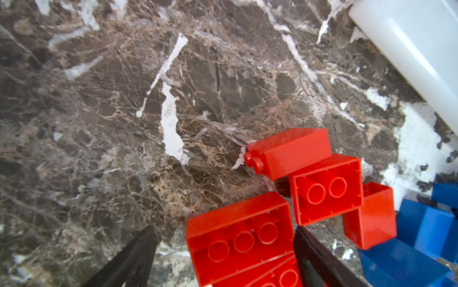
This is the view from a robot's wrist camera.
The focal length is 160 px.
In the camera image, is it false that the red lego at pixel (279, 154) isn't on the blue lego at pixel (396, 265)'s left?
yes
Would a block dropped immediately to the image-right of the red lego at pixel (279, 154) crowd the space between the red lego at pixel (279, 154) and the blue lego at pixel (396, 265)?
yes
